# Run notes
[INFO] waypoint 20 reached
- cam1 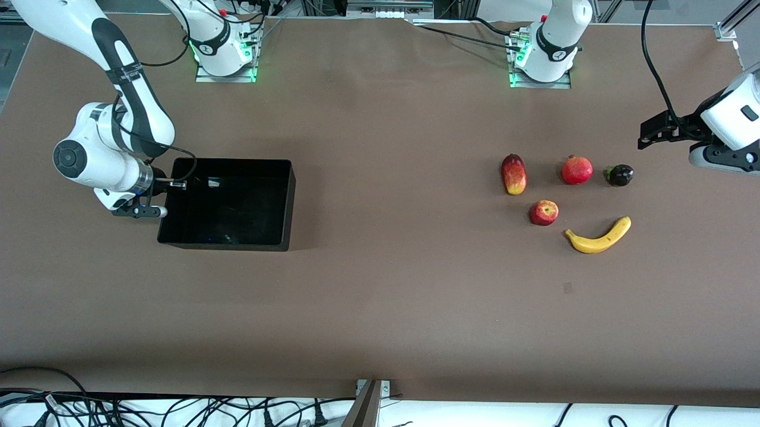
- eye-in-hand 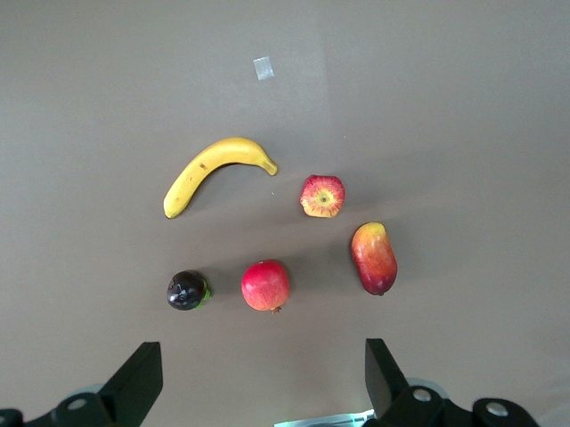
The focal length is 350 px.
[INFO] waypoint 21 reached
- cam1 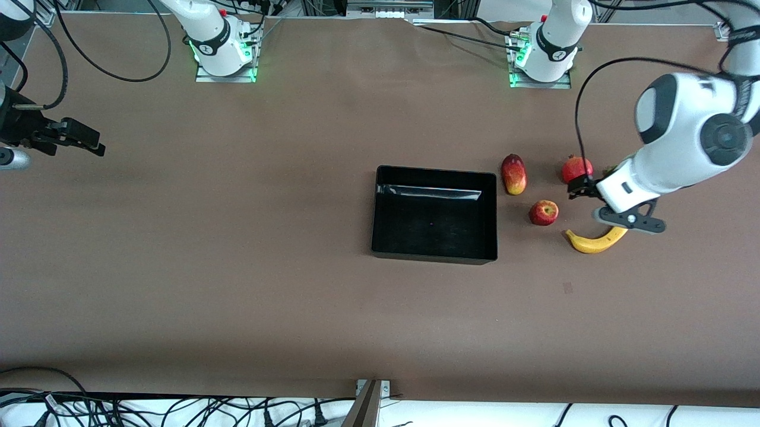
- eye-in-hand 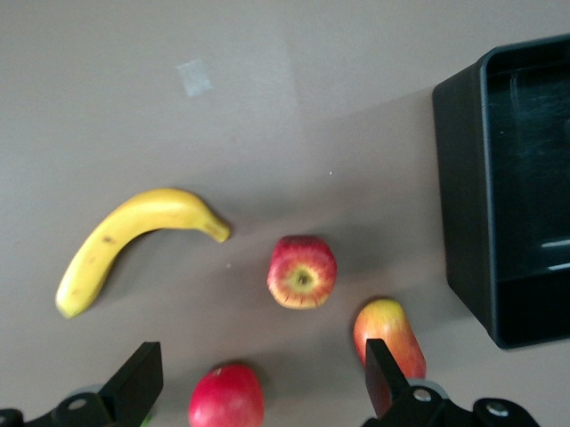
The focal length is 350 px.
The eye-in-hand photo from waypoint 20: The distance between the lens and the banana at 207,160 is 50.9 centimeters.
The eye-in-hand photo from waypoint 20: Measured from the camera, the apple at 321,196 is 50.2 centimeters away.
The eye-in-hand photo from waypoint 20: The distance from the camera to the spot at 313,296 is 60.6 centimeters.
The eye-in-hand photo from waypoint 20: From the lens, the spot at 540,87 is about 52.5 centimeters away.
